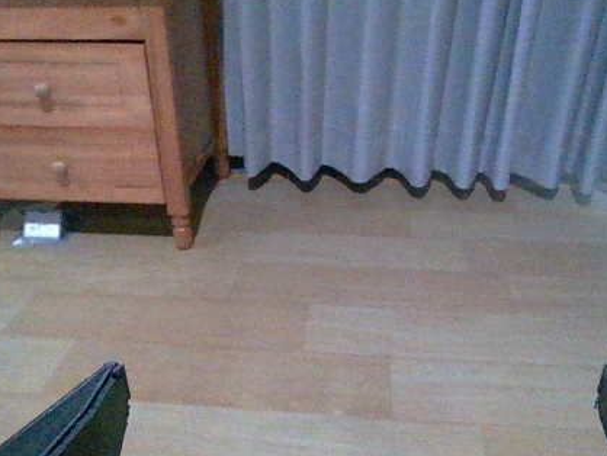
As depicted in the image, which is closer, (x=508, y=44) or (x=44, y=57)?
(x=44, y=57)

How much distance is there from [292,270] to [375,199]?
0.358 m

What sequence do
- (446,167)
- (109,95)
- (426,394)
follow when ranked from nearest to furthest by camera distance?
1. (426,394)
2. (109,95)
3. (446,167)

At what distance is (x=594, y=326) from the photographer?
972 millimetres

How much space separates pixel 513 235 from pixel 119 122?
82.3 cm

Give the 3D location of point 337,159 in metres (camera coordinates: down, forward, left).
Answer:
(-0.156, 1.329, -0.078)

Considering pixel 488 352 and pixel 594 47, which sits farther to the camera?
pixel 594 47

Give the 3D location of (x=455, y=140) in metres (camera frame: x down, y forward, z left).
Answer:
(-0.191, 1.266, -0.331)

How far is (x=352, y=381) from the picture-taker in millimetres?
865

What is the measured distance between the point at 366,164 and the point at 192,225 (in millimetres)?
409

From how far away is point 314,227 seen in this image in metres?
1.281

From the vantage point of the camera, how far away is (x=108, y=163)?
1047 millimetres

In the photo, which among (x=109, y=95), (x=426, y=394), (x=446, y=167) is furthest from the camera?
(x=446, y=167)

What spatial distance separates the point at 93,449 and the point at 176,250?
1143 mm

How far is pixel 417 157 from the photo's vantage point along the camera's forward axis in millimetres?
1271

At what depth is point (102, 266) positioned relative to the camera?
1159 mm

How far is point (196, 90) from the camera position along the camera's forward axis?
3.721ft

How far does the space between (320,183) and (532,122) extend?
51.8 centimetres

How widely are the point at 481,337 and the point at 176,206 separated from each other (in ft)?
1.935

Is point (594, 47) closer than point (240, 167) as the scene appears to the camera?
Yes

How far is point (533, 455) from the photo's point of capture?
2.414 feet

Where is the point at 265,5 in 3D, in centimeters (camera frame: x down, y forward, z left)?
(-43.4, 114.8, 7.5)

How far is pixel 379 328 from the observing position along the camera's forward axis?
3.206 feet
